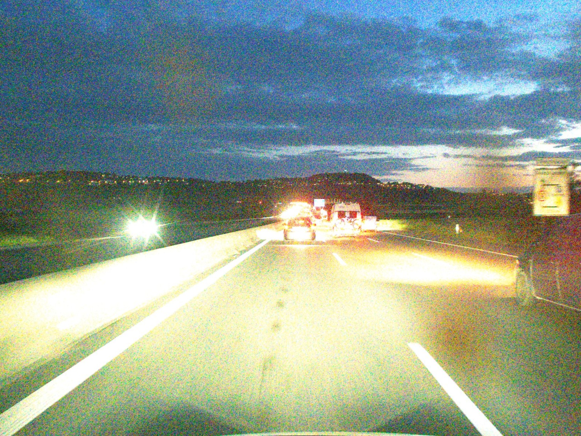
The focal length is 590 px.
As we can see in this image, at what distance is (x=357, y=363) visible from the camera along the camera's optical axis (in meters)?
6.12

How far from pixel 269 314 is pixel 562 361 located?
14.3 feet

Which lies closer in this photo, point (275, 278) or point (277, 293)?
point (277, 293)

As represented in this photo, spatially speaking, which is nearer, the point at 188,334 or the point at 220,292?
the point at 188,334

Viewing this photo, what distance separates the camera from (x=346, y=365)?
19.9 ft

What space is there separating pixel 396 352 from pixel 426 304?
3798mm

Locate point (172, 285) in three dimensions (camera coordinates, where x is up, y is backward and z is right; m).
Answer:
(-1.36, -12.47, -2.49)

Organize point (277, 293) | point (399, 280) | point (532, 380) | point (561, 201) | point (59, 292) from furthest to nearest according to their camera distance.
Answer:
1. point (561, 201)
2. point (399, 280)
3. point (277, 293)
4. point (59, 292)
5. point (532, 380)

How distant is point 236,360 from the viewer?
20.4ft

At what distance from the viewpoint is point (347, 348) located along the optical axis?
22.4 feet

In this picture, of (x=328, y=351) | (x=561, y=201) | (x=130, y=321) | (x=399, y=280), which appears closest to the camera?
(x=328, y=351)

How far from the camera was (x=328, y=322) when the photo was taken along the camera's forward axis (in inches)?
336

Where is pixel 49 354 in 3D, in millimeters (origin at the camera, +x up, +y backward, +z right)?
(-1403, -6406, -2604)

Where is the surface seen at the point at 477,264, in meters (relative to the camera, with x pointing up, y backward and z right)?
(-1.43, -18.94, 6.08)

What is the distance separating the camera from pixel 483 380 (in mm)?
5561

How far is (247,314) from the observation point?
29.8ft

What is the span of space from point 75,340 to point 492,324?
565 centimetres

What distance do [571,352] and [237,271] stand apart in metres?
10.5

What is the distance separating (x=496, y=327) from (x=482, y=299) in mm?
2713

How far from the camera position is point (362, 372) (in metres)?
5.80

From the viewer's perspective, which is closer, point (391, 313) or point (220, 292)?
point (391, 313)

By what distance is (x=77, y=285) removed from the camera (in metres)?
7.81

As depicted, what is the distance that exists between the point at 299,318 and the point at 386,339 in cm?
176
